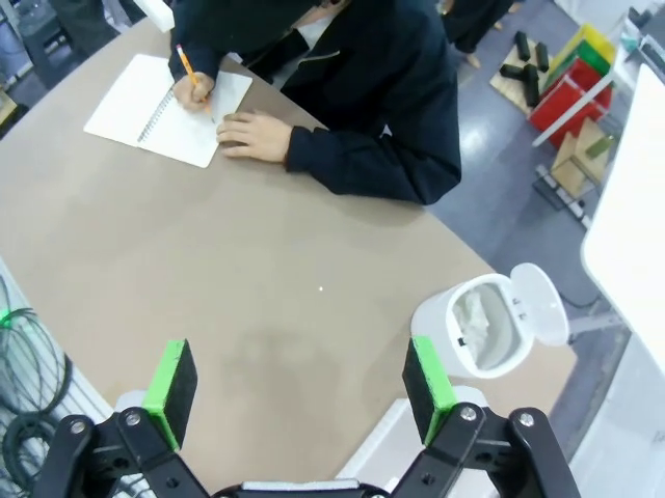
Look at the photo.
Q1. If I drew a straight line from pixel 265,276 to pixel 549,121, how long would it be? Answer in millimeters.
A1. Straight line: 1962mm.

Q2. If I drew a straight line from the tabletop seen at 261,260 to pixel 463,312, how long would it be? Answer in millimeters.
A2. Straight line: 317mm.

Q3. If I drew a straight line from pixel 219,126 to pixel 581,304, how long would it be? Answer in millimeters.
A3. Straight line: 1889mm.

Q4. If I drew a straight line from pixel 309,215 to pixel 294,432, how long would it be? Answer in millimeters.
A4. Straight line: 341mm.

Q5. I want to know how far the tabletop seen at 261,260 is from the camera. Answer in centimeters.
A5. 57.8cm.

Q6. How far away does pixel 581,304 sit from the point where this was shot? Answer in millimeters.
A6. Pixel 581,304 sits about 1666mm away.

